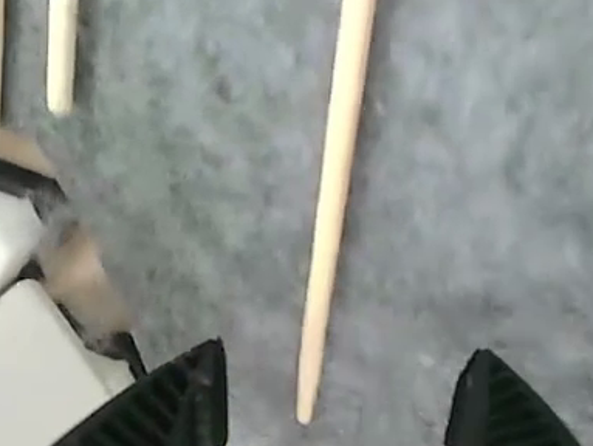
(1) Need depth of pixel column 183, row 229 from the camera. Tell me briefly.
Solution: Approximately 6.9 in.
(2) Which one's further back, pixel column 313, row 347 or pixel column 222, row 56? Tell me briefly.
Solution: Pixel column 313, row 347, by depth.
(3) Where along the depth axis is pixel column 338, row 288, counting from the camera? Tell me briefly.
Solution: Pixel column 338, row 288 sits about 6.7 in away.
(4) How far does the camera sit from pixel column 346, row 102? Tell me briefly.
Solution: It's 5.5 in away.
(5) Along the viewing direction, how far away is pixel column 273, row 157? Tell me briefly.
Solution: The camera is 6.2 in from pixel column 273, row 157.
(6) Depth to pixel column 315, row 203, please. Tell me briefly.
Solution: Roughly 6.3 in from the viewpoint.
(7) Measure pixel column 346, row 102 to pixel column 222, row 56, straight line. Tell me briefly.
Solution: The distance is about 1.1 in.
